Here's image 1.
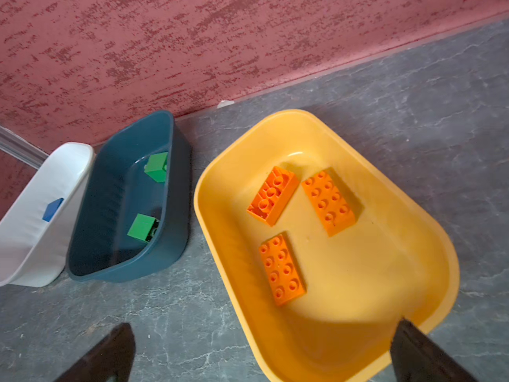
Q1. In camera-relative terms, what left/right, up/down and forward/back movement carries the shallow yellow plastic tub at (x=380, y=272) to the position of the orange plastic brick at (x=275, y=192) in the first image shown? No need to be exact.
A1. 93 millimetres left / 68 millimetres up / 66 millimetres forward

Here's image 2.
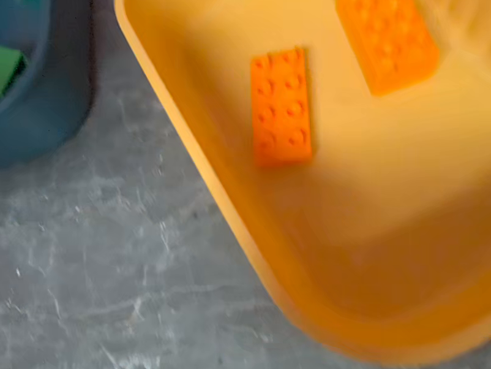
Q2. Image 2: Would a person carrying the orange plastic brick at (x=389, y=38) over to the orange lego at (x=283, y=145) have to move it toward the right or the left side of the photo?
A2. left

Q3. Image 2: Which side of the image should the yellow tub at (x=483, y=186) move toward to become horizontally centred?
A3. left

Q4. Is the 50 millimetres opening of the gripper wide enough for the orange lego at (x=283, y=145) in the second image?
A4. yes

